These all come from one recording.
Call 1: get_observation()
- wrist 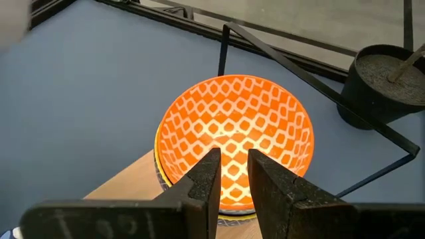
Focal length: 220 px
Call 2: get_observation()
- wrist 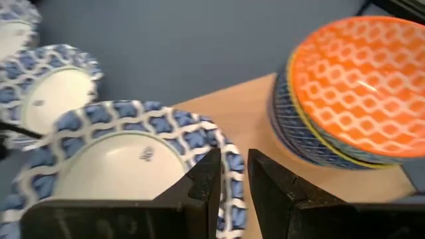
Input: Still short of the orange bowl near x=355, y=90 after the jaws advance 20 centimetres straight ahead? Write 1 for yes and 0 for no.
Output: 0
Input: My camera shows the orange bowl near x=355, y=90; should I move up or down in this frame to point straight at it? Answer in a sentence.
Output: To be aimed dead at the orange bowl near x=355, y=90, I should move in my camera view up.
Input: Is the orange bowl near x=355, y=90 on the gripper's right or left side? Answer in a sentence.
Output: To line up with the orange bowl near x=355, y=90, the gripper must shift right.
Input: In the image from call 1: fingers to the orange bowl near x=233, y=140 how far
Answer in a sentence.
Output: The orange bowl near x=233, y=140 is located 9.5 centimetres from the end effector's fingertips.
